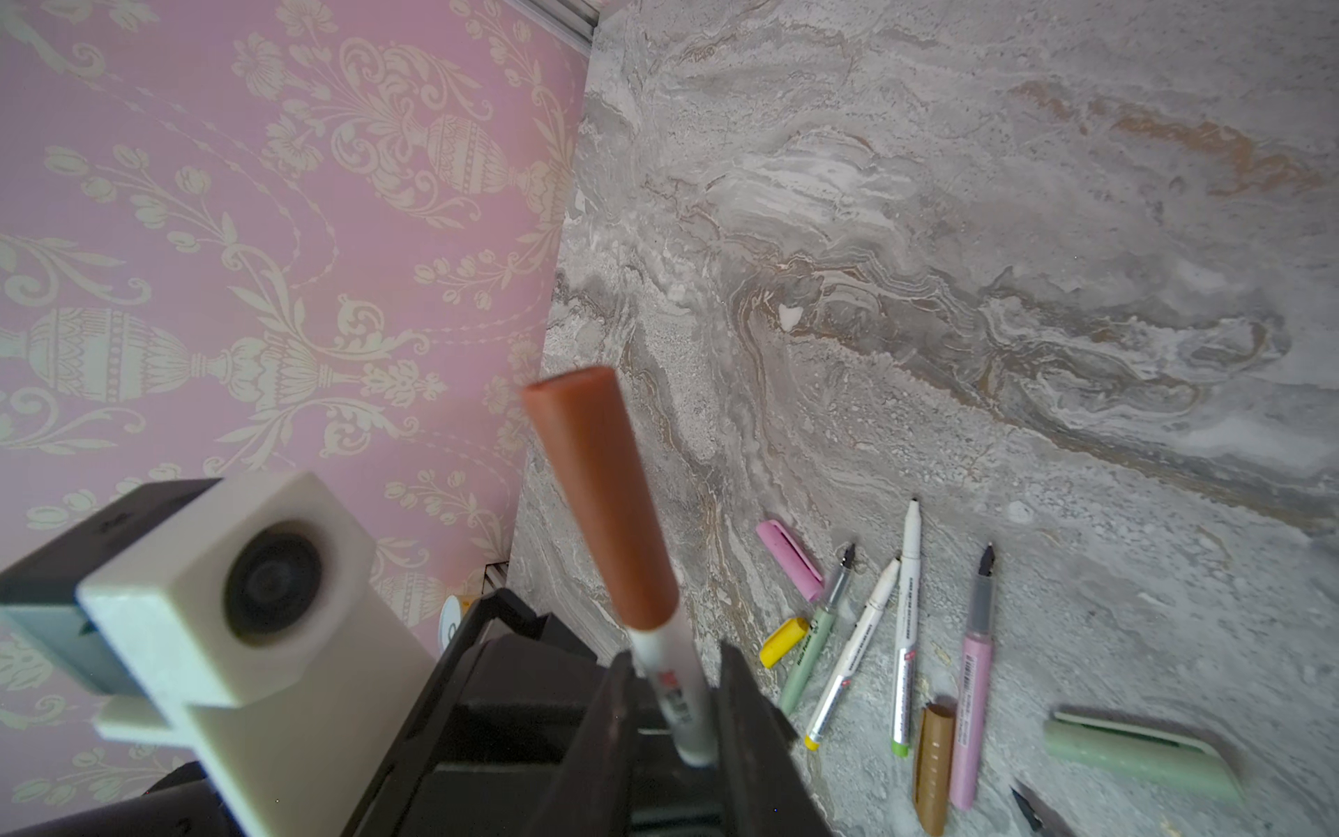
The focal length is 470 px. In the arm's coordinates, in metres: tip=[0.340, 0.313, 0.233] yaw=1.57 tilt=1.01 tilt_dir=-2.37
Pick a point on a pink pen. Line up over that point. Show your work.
Pink pen: pixel (978, 646)
Going straight down, the gripper lands at: (984, 571)
Gap right in the picture ~ -0.006 m
Gap up in the picture ~ -0.034 m
Picture right, in the arm's axes = (cos(yaw), sin(yaw)) = (cos(1.57), sin(1.57)) = (0.001, 1.000)
Picture up, in the arm's axes = (-sin(yaw), cos(yaw)) = (-1.000, 0.001)
Move = gap right * picture right + gap up * picture up = -0.006 * (0.001, 1.000) + (-0.034) * (-1.000, 0.001) = (0.034, -0.006) m
New position = tip + move = (0.340, 0.313) + (0.034, -0.006) = (0.374, 0.307) m
Length of the move = sqrt(0.034**2 + (-0.006)**2) = 0.035 m
Lined up before moving (within 0.02 m)? 0.035 >= 0.02, so no
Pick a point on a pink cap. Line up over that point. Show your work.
Pink cap: pixel (778, 542)
Going straight down, the gripper lands at: (984, 571)
Gap right in the picture ~ -0.120 m
Gap up in the picture ~ 0.008 m
Picture right, in the arm's axes = (cos(yaw), sin(yaw)) = (cos(1.57), sin(1.57)) = (0.001, 1.000)
Picture up, in the arm's axes = (-sin(yaw), cos(yaw)) = (-1.000, 0.001)
Move = gap right * picture right + gap up * picture up = -0.120 * (0.001, 1.000) + 0.008 * (-1.000, 0.001) = (-0.008, -0.120) m
New position = tip + move = (0.340, 0.313) + (-0.008, -0.120) = (0.332, 0.193) m
Length of the move = sqrt((-0.008)**2 + (-0.120)**2) = 0.120 m
Lined up before moving (within 0.02 m)? 0.120 >= 0.02, so no
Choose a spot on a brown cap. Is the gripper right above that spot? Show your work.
Brown cap: pixel (574, 405)
Going straight down, the gripper lands at: (984, 571)
Gap right in the picture ~ 0.028 m (measured in the arm's xy plane; from this camera angle, the point appears left of the landing spot)
Gap up in the picture ~ 0.042 m
Picture right, in the arm's axes = (cos(yaw), sin(yaw)) = (cos(1.57), sin(1.57)) = (0.001, 1.000)
Picture up, in the arm's axes = (-sin(yaw), cos(yaw)) = (-1.000, 0.001)
Move = gap right * picture right + gap up * picture up = 0.028 * (0.001, 1.000) + 0.042 * (-1.000, 0.001) = (-0.042, 0.028) m
New position = tip + move = (0.340, 0.313) + (-0.042, 0.028) = (0.298, 0.341) m
Length of the move = sqrt((-0.042)**2 + 0.028**2) = 0.050 m
Lined up (within 0.02 m)? 0.050 >= 0.02, so no
